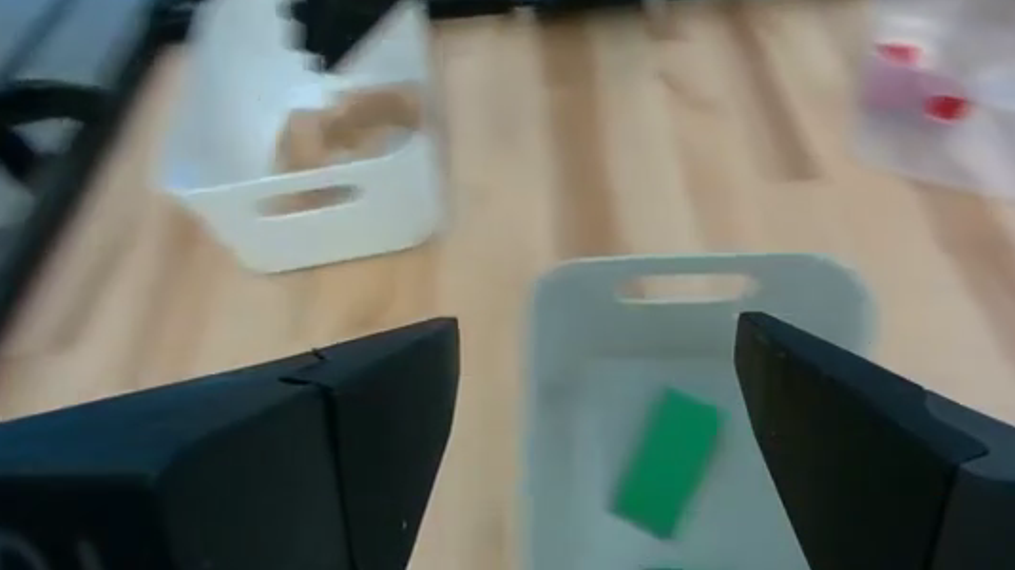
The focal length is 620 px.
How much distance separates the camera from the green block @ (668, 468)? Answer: 27.7 cm
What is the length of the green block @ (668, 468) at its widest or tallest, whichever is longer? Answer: 6.1 cm
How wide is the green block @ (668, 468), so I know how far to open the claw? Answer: 3.1 cm
